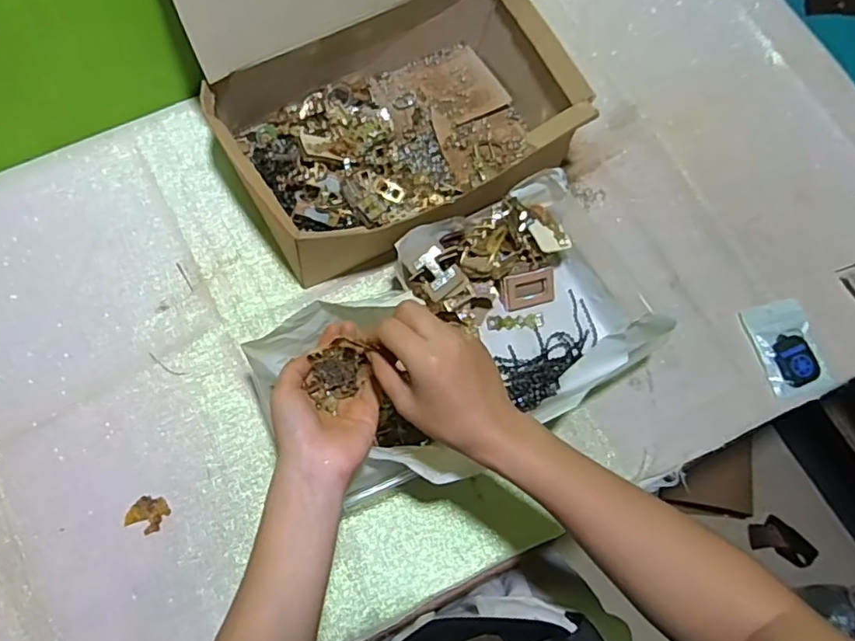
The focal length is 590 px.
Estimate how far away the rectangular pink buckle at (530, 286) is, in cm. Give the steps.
Edge pixels: (500, 295), (554, 284)
Real size ~ 5.8 cm
Apparent size = sqrt((554 - 500)**2 + (295 - 284)**2) = 55 px
Distance from the camera = focal length * real size / apparent size = 590 * 5.8 / 55 = 62.2 cm
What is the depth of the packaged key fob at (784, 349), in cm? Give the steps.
Edge pixels: (766, 304), (808, 394)
Real size ~ 10.2 cm
Apparent size = sqrt((808 - 766)**2 + (394 - 304)**2) = 99 px
Distance from the camera = focal length * real size / apparent size = 590 * 10.2 / 99 = 60.8 cm
